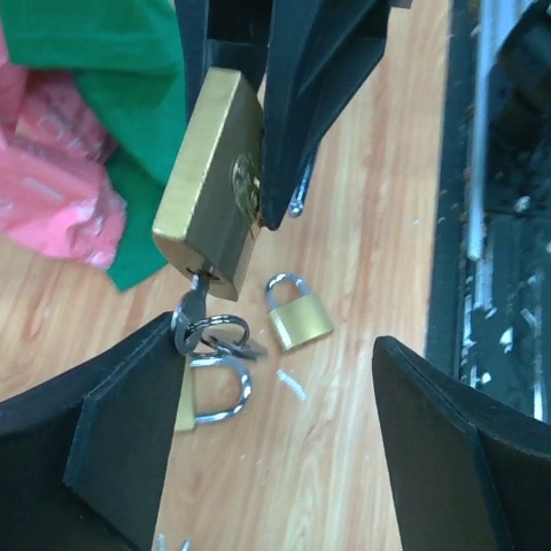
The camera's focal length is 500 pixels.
Would the tool's pointing direction hit within 21 mm of the brass padlock located at (208,215)? no
Tell me the along-axis distance from the gripper's tips to the brass padlock located at (208,215). [mm] 5
